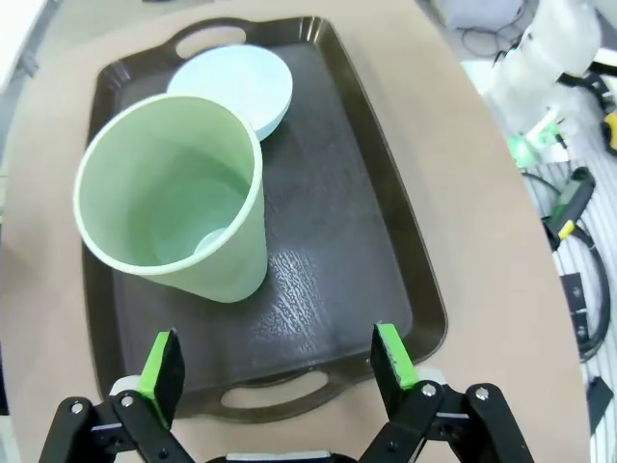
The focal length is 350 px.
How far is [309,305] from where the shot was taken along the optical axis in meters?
0.278

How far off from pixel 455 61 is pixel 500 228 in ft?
0.763

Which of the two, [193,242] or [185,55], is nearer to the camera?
[193,242]

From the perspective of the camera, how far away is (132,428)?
79mm

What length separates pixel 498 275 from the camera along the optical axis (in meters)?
0.295

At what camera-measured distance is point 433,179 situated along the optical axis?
1.064 ft

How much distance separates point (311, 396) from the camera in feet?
0.776

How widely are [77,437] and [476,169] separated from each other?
1.245ft

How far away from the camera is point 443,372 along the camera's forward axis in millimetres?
267

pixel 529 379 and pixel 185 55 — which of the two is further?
pixel 185 55

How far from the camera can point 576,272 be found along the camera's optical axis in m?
0.446

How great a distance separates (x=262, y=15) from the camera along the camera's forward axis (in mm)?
407

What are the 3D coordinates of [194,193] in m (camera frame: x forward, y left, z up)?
(0.231, 0.073, 0.031)

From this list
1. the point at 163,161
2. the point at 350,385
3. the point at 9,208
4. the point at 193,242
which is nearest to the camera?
the point at 163,161

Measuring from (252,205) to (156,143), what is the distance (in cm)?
8.0

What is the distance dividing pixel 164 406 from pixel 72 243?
0.271 metres

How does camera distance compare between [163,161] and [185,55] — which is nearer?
[163,161]

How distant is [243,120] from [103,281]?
8.48 inches

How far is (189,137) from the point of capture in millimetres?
179

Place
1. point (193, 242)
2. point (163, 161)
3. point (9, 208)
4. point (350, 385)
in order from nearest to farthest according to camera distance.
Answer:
point (163, 161) → point (350, 385) → point (193, 242) → point (9, 208)

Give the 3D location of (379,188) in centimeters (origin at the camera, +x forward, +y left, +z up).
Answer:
(31.1, -7.1, 4.6)

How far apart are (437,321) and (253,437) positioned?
0.574 feet

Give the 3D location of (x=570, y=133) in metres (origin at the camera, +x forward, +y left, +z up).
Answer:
(0.503, -0.511, 0.200)
